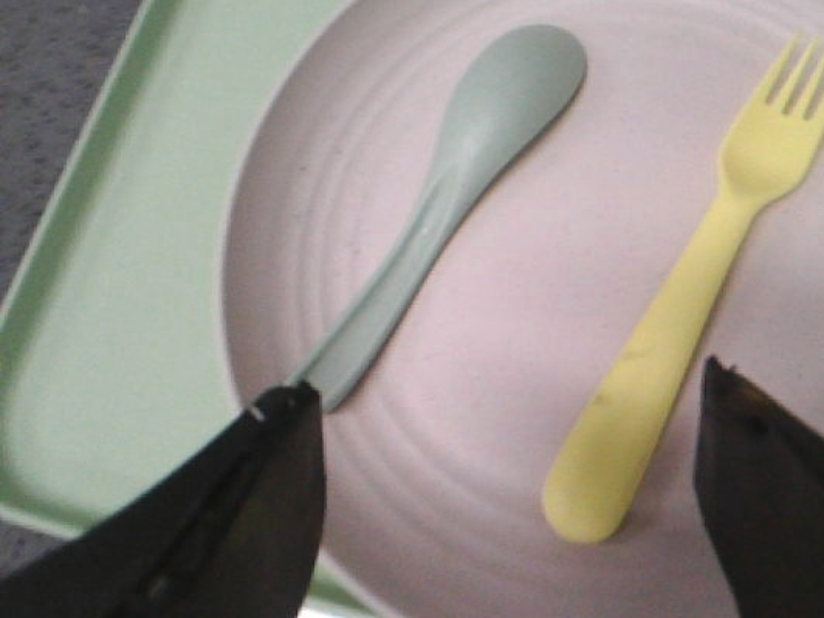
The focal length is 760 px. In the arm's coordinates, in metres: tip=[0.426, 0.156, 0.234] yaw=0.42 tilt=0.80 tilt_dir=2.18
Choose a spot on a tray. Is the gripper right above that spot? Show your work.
Tray: at (115, 386)
Going straight down, the gripper lands at: (580, 493)
Error right in the image ≈ -0.148 m
Error up in the image ≈ 0.037 m
Image right, in the arm's axes = (cos(yaw), sin(yaw)) = (cos(0.42), sin(0.42)) = (0.913, 0.408)
Image up, in the arm's axes = (-sin(yaw), cos(yaw)) = (-0.408, 0.913)
Move = error right × image right + error up × image up = -0.148 × (0.913, 0.408) + 0.037 × (-0.408, 0.913) = (-0.150, -0.027) m
New position = tip + move = (0.426, 0.156) + (-0.150, -0.027) = (0.276, 0.129) m
Distance to move = √((-0.150)² + (-0.027)²) = 0.152 m
Lined up (within 0.02 m)? 0.152 ≥ 0.02, so no
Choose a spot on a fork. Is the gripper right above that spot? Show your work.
Fork: at (772, 138)
Going straight down, the gripper lands at: (580, 493)
Error right in the image ≈ 0.064 m
Error up in the image ≈ 0.099 m
Image right, in the arm's axes = (cos(yaw), sin(yaw)) = (cos(0.42), sin(0.42)) = (0.913, 0.408)
Image up, in the arm's axes = (-sin(yaw), cos(yaw)) = (-0.408, 0.913)
Move = error right × image right + error up × image up = 0.064 × (0.913, 0.408) + 0.099 × (-0.408, 0.913) = (0.018, 0.116) m
New position = tip + move = (0.426, 0.156) + (0.018, 0.116) = (0.444, 0.272) m
Distance to move = √(0.018² + 0.116²) = 0.117 m
Lined up (within 0.02 m)? 0.117 ≥ 0.02, so no
